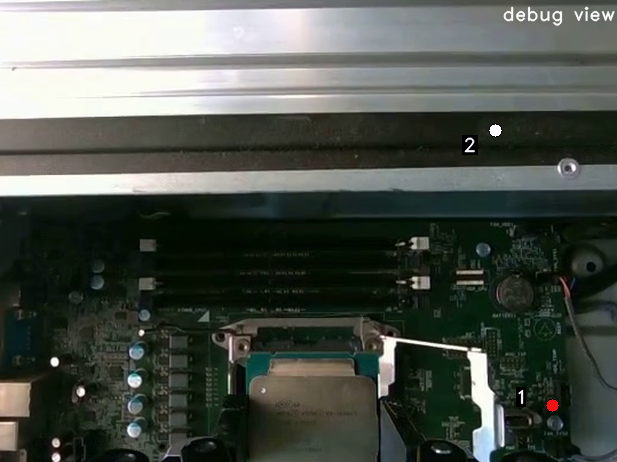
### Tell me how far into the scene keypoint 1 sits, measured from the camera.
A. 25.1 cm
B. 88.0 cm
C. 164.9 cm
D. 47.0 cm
A

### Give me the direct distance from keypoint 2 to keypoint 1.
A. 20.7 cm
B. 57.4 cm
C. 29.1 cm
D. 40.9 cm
A

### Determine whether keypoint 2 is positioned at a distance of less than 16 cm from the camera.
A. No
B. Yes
B

